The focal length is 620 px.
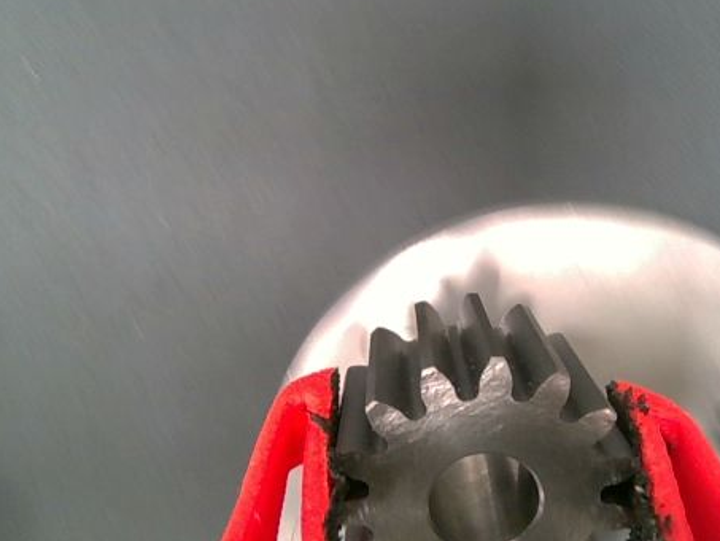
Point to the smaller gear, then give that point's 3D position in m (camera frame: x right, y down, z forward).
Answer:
(483, 497), at (0.017, 0.032, 0.087)

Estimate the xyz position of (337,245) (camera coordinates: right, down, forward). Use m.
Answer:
(-0.005, -0.006, 0.140)

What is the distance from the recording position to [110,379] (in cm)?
15.2

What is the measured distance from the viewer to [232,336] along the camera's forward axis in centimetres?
14.7

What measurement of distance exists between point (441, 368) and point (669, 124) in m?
0.089

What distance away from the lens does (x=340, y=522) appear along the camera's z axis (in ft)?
0.262

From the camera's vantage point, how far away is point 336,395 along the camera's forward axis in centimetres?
8.9

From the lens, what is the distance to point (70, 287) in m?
0.146

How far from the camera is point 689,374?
14.1cm

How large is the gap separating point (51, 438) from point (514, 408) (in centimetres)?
12.5

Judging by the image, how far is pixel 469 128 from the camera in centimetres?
13.2

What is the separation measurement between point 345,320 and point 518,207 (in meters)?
0.047

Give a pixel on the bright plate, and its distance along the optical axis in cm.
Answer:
[607,272], 13.4 cm

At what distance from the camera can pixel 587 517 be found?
8.2 centimetres

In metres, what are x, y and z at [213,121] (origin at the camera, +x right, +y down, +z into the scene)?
(-0.031, -0.032, 0.134)

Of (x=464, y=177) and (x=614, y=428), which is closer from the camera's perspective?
(x=614, y=428)

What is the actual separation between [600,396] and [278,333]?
0.083 metres

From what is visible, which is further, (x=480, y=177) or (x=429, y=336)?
(x=480, y=177)
